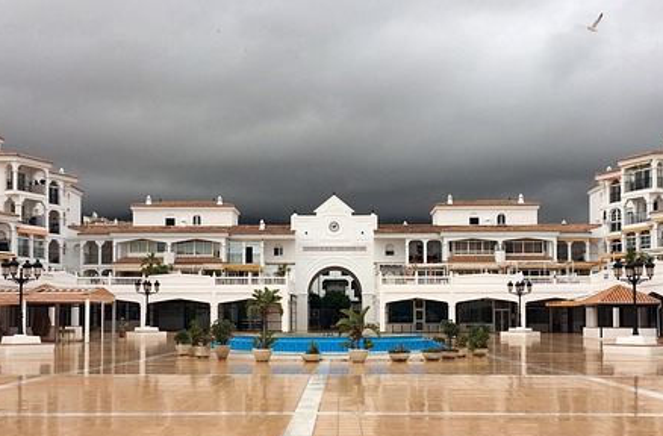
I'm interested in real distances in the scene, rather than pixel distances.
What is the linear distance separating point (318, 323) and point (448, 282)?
19105mm

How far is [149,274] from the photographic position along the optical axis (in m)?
52.9

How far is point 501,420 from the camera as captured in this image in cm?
1313

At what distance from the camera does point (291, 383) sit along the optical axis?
19605 mm

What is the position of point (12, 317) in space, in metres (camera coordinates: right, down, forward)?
(-19.85, 6.19, 48.85)

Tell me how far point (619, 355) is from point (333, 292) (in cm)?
4194

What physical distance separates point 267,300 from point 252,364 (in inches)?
209

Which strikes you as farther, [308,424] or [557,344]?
[557,344]

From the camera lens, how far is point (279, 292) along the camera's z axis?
53326mm

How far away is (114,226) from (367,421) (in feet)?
187

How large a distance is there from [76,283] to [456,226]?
1200 inches

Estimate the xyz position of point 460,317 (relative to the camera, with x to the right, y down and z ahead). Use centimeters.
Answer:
(1011, 775, 6124)

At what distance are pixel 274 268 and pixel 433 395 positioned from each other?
4972cm

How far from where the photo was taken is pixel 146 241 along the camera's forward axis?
66346 mm

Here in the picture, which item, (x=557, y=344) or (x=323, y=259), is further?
(x=323, y=259)

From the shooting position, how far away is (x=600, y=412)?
14084 mm

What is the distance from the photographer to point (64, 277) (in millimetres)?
51428

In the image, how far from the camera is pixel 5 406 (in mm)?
14933

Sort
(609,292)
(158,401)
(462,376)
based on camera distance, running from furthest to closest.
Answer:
(609,292)
(462,376)
(158,401)

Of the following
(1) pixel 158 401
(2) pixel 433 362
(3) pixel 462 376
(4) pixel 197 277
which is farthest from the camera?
(4) pixel 197 277

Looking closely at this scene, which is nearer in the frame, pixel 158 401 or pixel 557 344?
pixel 158 401

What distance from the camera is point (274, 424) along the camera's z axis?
12.7m

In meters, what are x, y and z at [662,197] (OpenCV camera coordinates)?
(25.92, -1.58, 61.78)
